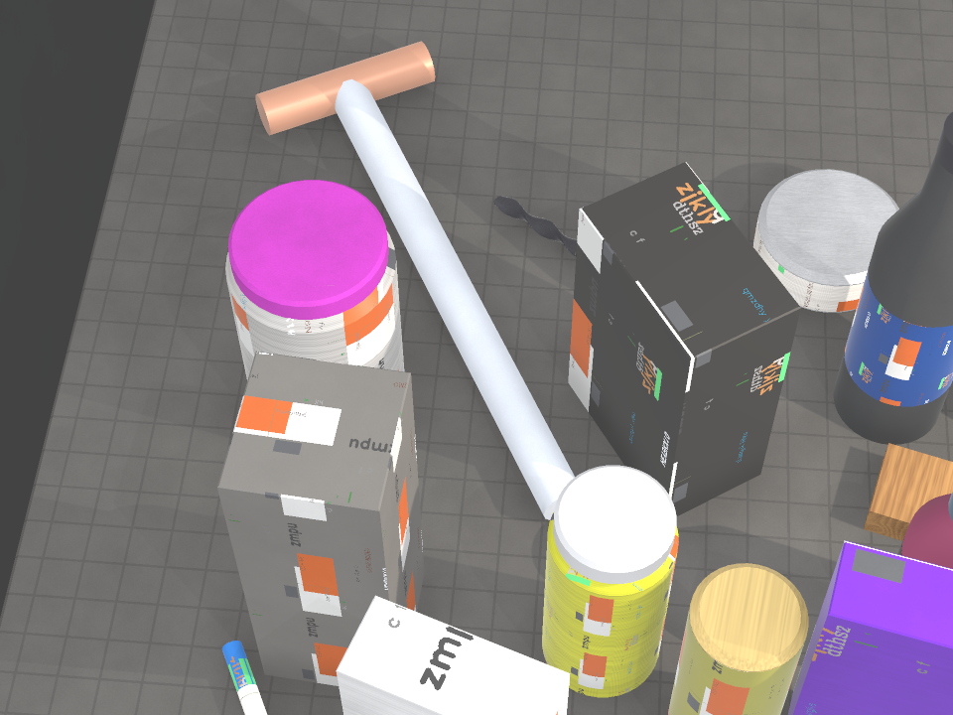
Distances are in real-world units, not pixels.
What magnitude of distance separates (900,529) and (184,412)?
39.9 centimetres

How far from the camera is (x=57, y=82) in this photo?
1579 millimetres

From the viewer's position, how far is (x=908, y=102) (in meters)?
1.158

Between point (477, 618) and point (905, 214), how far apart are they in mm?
301

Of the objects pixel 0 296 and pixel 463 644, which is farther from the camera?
pixel 0 296

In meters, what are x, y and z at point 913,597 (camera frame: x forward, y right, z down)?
(0.788, 0.187, 0.103)

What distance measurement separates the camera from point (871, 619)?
0.782 m

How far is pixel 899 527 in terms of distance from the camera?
977mm

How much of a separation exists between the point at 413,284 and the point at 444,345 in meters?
0.047

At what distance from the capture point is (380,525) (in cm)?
78.7

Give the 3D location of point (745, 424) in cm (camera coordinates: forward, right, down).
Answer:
(94.8, 13.8, 3.5)

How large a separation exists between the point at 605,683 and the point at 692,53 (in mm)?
452

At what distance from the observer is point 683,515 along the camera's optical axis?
3.270 ft

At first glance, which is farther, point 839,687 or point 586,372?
point 586,372

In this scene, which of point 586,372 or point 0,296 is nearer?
point 586,372

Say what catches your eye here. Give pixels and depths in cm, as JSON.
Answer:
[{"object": "hammer", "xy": [427, 243], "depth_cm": 106.8}]

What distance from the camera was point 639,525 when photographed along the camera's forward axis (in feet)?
2.732

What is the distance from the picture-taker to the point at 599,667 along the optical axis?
0.902m
